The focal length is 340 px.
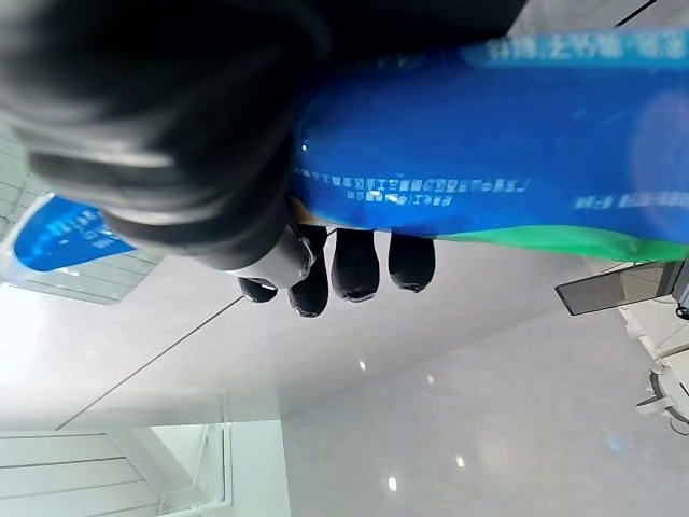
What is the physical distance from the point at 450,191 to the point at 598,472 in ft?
4.89

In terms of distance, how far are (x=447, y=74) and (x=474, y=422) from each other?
5.084 ft

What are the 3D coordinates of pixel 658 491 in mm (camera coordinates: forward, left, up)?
(1022, -1006, -660)

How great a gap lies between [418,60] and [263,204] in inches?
1.82

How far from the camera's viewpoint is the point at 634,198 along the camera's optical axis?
85 millimetres

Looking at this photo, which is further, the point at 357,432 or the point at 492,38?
the point at 357,432

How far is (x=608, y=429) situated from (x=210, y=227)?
1.51 m

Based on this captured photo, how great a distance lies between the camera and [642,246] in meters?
0.09

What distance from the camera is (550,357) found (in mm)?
1259

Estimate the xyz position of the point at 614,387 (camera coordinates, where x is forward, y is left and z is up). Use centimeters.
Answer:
(113.8, -94.9, -37.2)

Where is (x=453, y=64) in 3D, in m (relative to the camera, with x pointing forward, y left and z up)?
(0.073, -0.027, 0.045)

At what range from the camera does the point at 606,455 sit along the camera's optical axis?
1116 mm

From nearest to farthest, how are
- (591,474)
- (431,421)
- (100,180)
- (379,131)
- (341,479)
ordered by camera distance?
(100,180) → (379,131) → (591,474) → (431,421) → (341,479)

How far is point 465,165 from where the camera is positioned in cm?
8.7

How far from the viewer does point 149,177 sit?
0.200ft

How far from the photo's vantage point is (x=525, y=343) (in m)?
1.31

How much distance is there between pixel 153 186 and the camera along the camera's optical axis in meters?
0.06

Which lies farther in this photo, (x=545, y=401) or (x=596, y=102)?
(x=545, y=401)

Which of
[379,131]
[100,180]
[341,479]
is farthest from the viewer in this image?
[341,479]

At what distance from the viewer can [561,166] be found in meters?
0.08

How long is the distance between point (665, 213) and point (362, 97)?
8.3cm

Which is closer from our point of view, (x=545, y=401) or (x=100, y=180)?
(x=100, y=180)

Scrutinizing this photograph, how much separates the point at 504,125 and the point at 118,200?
0.265ft
